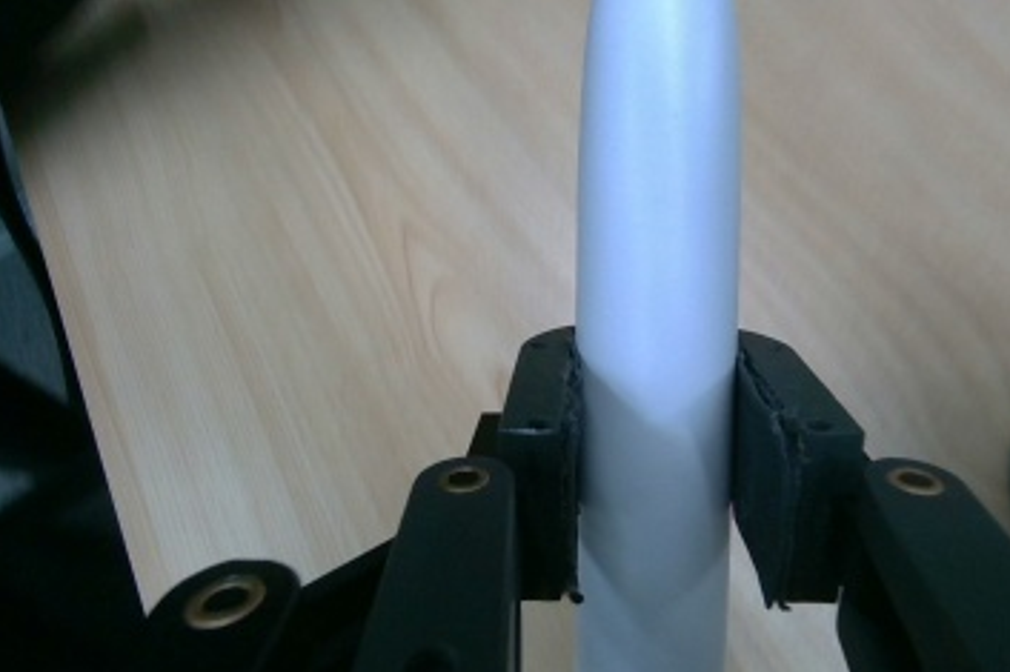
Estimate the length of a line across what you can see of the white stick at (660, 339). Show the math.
Real span ≈ 2.3 cm
Endpoints: (580, 338), (734, 341)
Span in pixels = √((734 − 580)² + (341 − 338)²) = 154 px
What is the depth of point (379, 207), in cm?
23.6
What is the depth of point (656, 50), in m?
0.083
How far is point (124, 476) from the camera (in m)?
0.202
